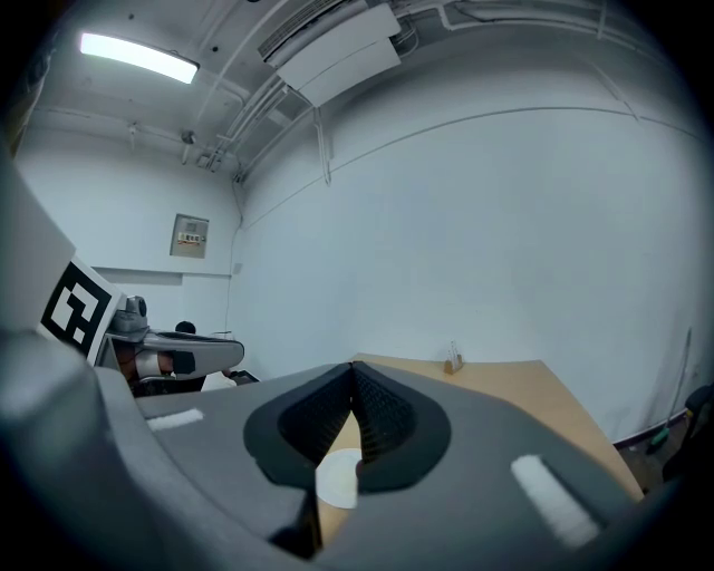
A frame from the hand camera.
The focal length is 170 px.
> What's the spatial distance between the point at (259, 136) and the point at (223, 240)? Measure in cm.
136.7 cm.
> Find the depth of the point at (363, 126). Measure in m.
1.036 m.
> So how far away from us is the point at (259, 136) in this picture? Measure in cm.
143.8 cm.
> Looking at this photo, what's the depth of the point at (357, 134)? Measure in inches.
41.7 in.
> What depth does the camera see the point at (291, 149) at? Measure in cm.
148.8 cm.
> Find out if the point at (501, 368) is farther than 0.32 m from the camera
Yes.
